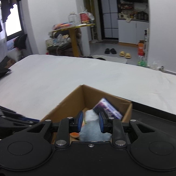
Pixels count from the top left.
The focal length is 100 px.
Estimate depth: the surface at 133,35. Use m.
Roughly 2.146 m
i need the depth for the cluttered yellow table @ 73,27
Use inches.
Roughly 35.3 in
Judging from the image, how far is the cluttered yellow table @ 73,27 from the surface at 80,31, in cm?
Roughly 69.4 cm
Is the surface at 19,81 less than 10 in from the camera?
No
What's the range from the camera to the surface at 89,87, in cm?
Roughly 28.2 cm
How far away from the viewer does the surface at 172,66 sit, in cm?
Roughly 109.4 cm
